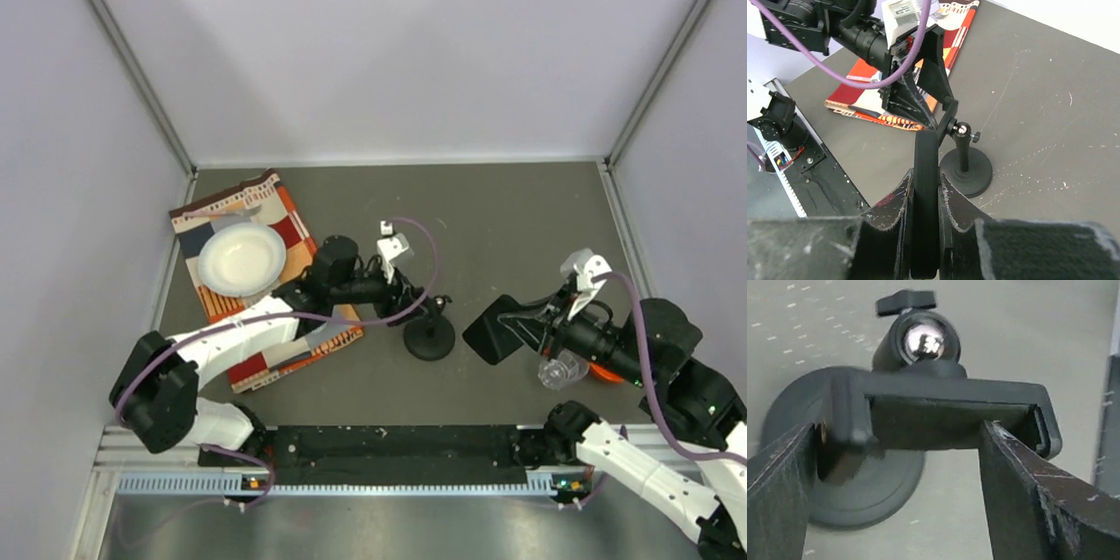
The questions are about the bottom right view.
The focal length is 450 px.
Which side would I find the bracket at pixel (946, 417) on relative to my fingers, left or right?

Right.

